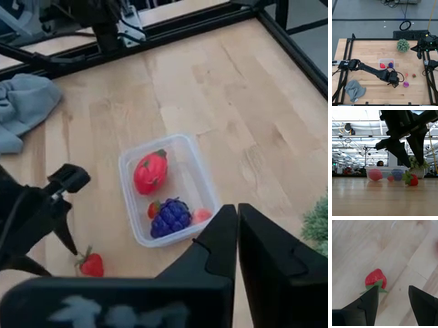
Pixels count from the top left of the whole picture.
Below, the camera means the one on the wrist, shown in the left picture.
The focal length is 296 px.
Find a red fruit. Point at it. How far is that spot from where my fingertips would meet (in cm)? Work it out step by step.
Where the fingertips would meet: at (234, 215), depth ~ 10.9 cm
Red fruit: at (149, 171), depth ~ 45.4 cm
Ahead = object depth - fingertip depth = 45.4 - 10.9 = 34.5 cm
Right of the fingertips ~ -9.7 cm
Down from the fingertips ~ -0.9 cm
Distance = sqrt(ahead**2 + right**2 + down**2) = sqrt(34.5**2 + (-9.7)**2 + (-0.9)**2) = 35.8 cm
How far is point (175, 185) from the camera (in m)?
0.485
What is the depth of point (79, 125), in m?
0.595
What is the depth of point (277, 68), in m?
0.619
